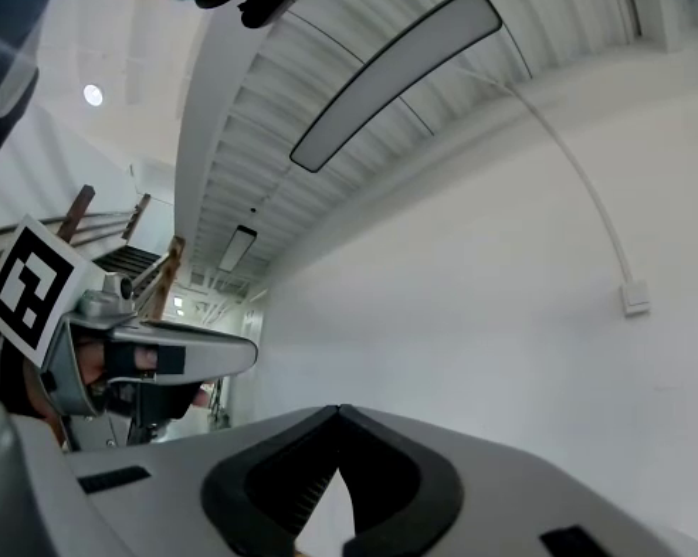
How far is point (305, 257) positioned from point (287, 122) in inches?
41.96

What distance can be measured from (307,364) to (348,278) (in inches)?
25.09

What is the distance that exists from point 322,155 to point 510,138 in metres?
0.848

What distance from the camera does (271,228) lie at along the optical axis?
2133 millimetres

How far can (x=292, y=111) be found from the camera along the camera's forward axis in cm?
106.4

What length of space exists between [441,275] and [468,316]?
0.201 m

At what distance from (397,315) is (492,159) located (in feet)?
2.614

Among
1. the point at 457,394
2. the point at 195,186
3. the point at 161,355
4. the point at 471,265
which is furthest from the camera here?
the point at 195,186

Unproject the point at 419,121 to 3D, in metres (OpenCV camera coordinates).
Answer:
(0.393, -0.892, 1.074)

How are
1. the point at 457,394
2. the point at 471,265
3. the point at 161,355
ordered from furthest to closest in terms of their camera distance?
1. the point at 471,265
2. the point at 457,394
3. the point at 161,355

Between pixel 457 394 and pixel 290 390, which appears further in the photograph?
pixel 290 390

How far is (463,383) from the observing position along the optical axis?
0.616 meters

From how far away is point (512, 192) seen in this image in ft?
2.250

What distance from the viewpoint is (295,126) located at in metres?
1.154

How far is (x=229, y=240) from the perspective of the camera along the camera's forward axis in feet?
7.712

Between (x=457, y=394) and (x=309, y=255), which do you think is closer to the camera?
(x=457, y=394)

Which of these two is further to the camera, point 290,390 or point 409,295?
point 290,390

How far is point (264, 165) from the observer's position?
1413 mm

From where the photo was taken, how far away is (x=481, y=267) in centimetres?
70.7

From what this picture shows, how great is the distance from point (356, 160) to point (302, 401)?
163.0 cm

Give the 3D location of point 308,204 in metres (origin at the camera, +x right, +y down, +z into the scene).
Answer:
(-0.338, -0.631, 1.798)

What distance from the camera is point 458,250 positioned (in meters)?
0.798

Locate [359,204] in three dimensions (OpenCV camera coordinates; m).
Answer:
(0.074, -0.508, 1.470)
